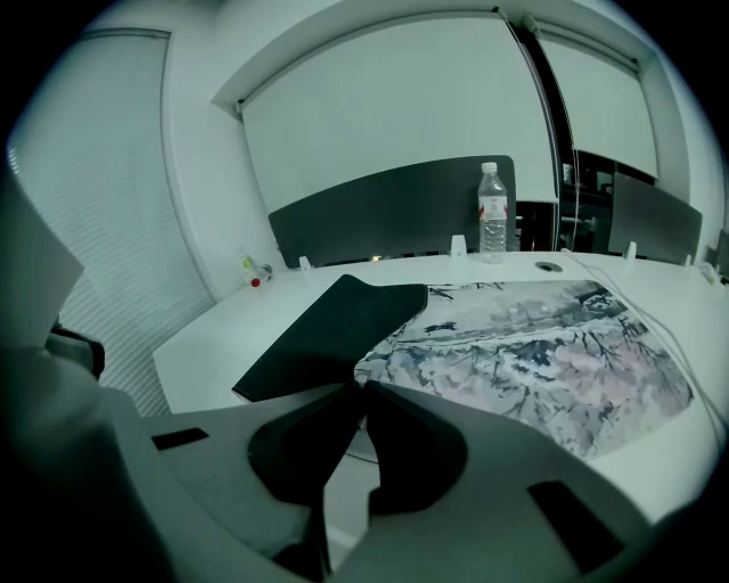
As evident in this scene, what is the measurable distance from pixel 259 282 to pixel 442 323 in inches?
24.48

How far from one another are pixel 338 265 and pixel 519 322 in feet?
1.722

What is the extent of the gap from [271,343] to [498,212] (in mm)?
515

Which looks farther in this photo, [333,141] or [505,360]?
[333,141]

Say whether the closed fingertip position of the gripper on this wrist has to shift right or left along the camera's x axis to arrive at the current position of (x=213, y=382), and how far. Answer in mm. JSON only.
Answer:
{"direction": "left", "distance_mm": 231}

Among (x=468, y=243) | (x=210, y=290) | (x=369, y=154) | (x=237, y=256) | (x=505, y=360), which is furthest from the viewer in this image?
(x=237, y=256)

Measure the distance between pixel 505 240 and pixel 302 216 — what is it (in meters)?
0.596

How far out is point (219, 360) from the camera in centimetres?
25.5

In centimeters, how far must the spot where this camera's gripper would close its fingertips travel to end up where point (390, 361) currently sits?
9.9

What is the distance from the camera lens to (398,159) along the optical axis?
0.511 m

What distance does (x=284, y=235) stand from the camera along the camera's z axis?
2.004 feet

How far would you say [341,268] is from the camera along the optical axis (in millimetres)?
564

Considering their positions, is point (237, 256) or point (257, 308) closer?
point (257, 308)

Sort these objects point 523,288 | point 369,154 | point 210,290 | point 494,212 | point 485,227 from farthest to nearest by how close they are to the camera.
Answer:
point 210,290 > point 369,154 > point 485,227 > point 494,212 > point 523,288

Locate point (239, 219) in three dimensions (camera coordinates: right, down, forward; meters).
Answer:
(-0.595, -0.367, 0.694)

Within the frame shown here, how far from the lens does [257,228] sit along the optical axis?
794 millimetres

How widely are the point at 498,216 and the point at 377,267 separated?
0.329 meters

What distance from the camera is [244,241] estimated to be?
2.388 ft

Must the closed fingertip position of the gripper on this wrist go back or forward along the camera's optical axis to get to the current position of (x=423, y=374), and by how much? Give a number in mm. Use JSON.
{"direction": "forward", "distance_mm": 61}

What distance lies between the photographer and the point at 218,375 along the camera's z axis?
0.220 meters

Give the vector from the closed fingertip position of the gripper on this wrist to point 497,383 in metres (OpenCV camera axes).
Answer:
(0.137, 0.033, 0.025)

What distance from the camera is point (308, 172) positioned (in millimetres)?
628

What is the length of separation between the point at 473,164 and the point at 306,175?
631mm

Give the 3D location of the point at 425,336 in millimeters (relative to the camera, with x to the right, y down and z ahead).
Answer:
(82, 55, 215)

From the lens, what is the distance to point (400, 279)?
0.382 metres

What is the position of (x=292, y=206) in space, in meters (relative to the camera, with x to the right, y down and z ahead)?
(-0.245, -0.306, 0.537)

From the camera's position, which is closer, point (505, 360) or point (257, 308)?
point (505, 360)
